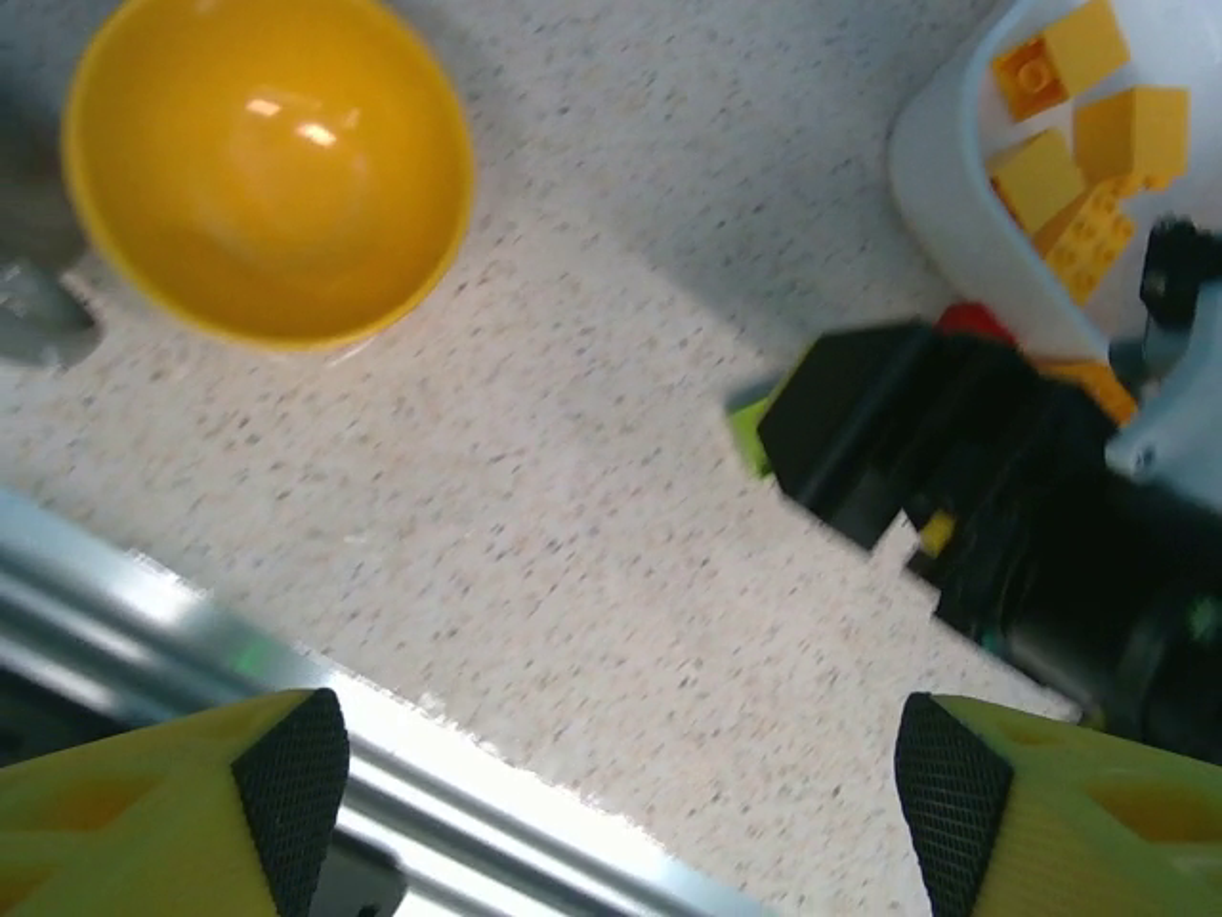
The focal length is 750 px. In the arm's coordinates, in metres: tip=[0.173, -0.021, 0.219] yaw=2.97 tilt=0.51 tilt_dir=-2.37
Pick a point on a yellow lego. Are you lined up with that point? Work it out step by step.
Yellow lego: at (1131, 138)
Going straight down, the gripper lands at: (458, 509)
Offset right in the image ≈ 0.295 m
Offset up in the image ≈ 0.162 m
Image right, in the arm's axes = (cos(yaw), sin(yaw)) = (cos(2.97), sin(2.97)) = (-0.985, 0.171)
Image up, in the arm's axes = (-sin(yaw), cos(yaw)) = (-0.171, -0.985)
Move = offset right · image right + offset up · image up = 0.295 · (-0.985, 0.171) + 0.162 · (-0.171, -0.985) = (-0.318, -0.109) m
New position = tip + move = (0.173, -0.021) + (-0.318, -0.109) = (-0.145, -0.130) m
Distance to move = √((-0.318)² + (-0.109)²) = 0.336 m
Lined up (within 0.02 m)? 0.336 ≥ 0.02, so no
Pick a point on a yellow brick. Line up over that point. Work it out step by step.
Yellow brick: at (1037, 180)
Going straight down, the gripper lands at: (458, 509)
Offset right in the image ≈ 0.244 m
Offset up in the image ≈ 0.139 m
Image right, in the arm's axes = (cos(yaw), sin(yaw)) = (cos(2.97), sin(2.97)) = (-0.985, 0.171)
Image up, in the arm's axes = (-sin(yaw), cos(yaw)) = (-0.171, -0.985)
Move = offset right · image right + offset up · image up = 0.244 · (-0.985, 0.171) + 0.139 · (-0.171, -0.985) = (-0.264, -0.095) m
New position = tip + move = (0.173, -0.021) + (-0.264, -0.095) = (-0.091, -0.116) m
Distance to move = √((-0.264)² + (-0.095)²) = 0.281 m
Lined up to begin with (within 0.02 m)? 0.281 ≥ 0.02, so no
